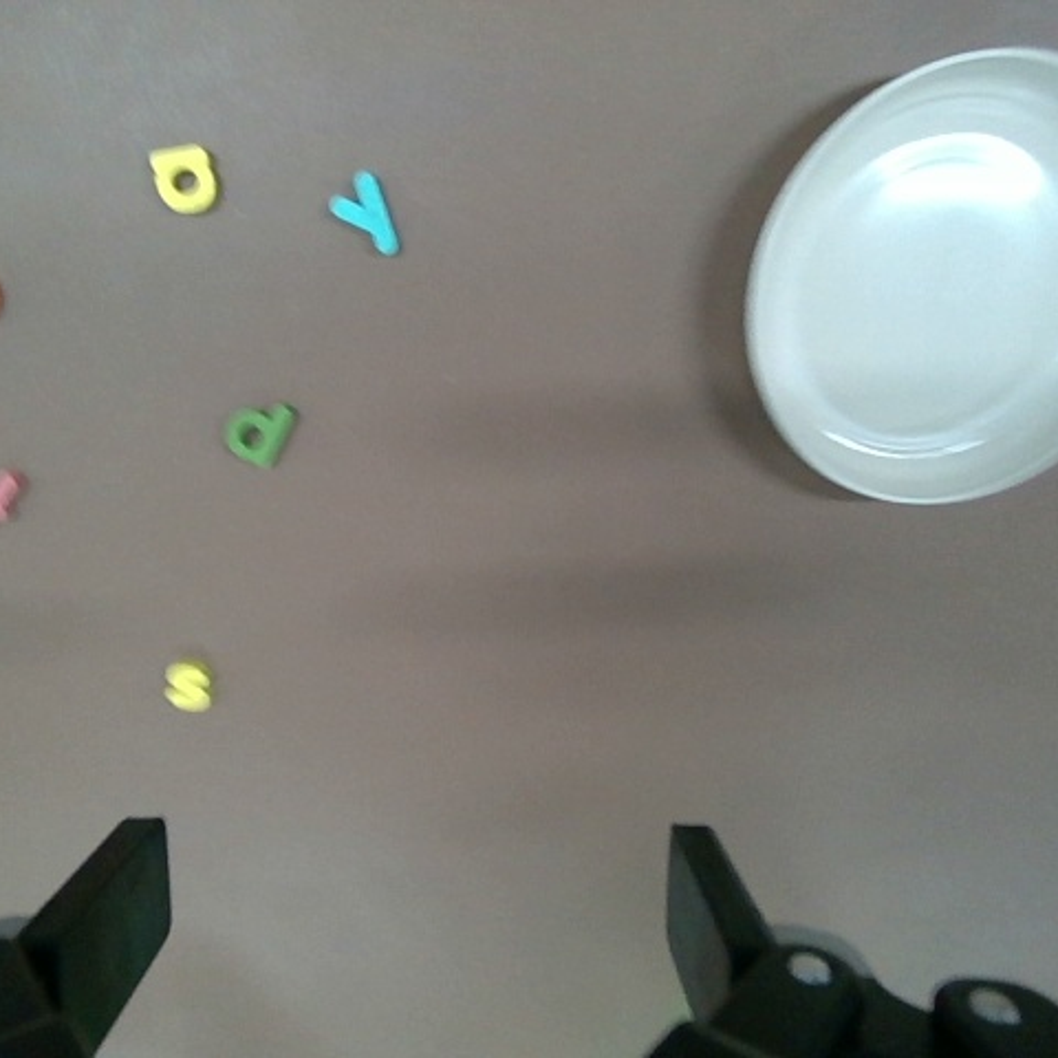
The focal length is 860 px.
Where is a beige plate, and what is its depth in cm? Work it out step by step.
Location: (962, 274)
Edges: (963, 56), (963, 501)
Size in the image = 501 - 56 = 445 px
Actual size ~ 19.9 cm
Distance = focal length * actual size / size in the image = 860 * 19.9 / 445 = 38.5 cm
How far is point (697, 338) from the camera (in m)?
0.409
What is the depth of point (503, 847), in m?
0.506
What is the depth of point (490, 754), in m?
0.483
